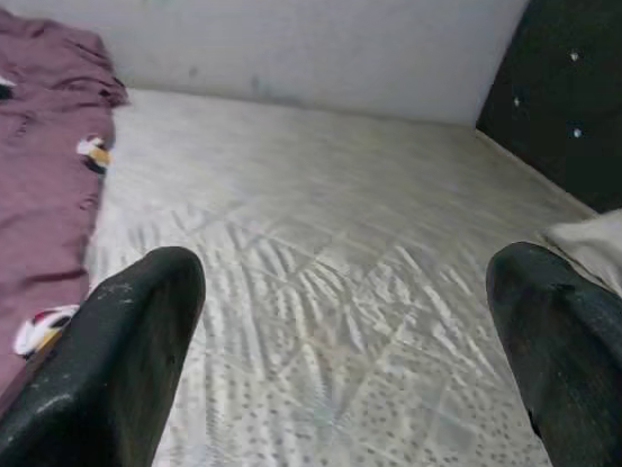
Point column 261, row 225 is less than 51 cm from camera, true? nope
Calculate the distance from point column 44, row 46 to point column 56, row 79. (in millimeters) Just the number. 117
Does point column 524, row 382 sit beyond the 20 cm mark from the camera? nope
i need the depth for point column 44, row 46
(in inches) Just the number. 42.4
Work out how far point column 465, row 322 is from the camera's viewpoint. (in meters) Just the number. 0.725
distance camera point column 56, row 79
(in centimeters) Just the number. 102.7
